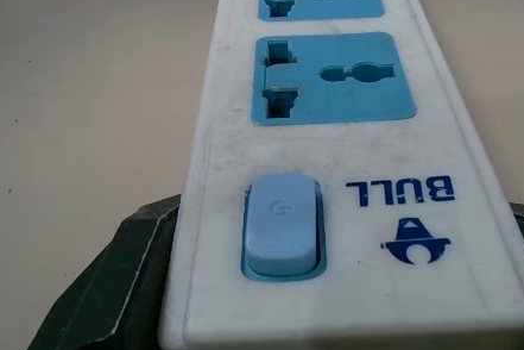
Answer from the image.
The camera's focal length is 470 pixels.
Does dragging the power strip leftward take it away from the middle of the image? no
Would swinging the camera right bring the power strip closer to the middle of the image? yes
